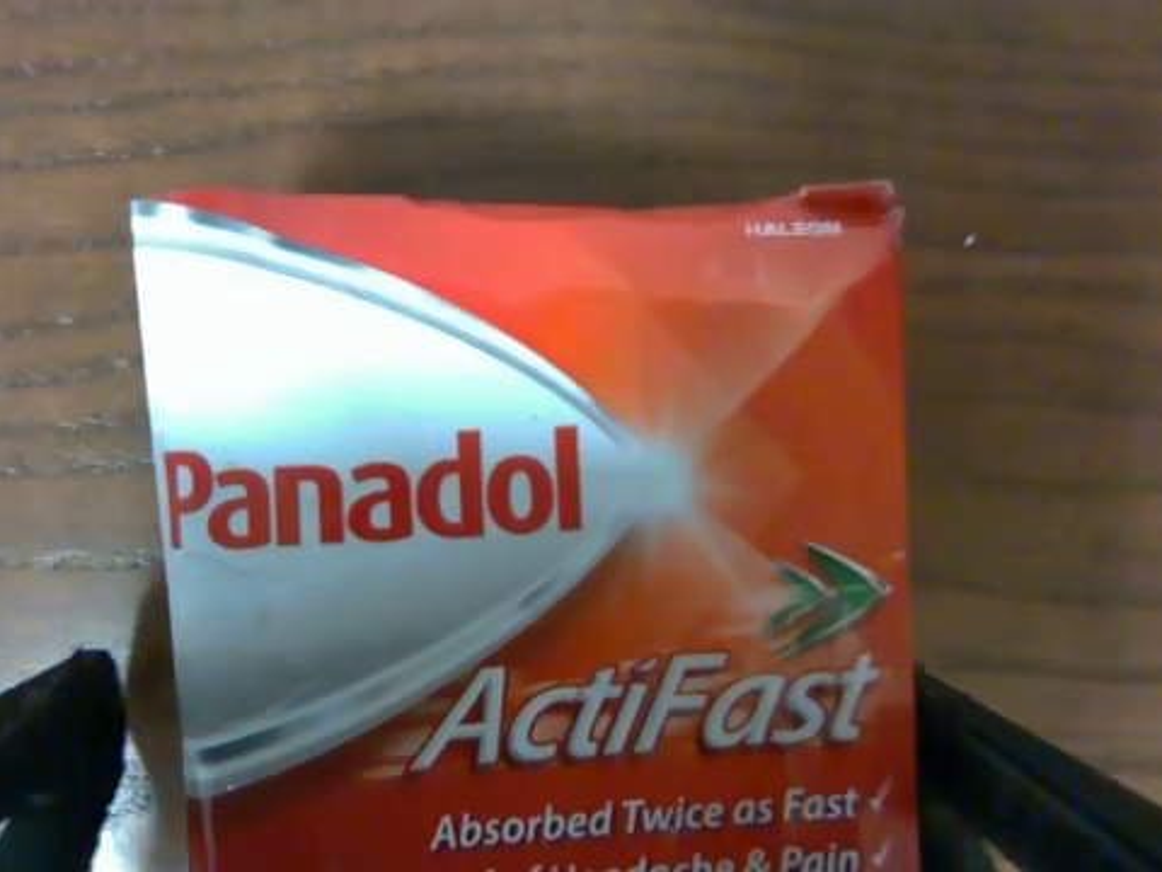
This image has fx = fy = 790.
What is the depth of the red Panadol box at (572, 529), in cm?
7.0
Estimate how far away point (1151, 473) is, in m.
0.106
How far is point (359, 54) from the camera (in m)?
0.103
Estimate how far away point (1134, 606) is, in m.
0.106
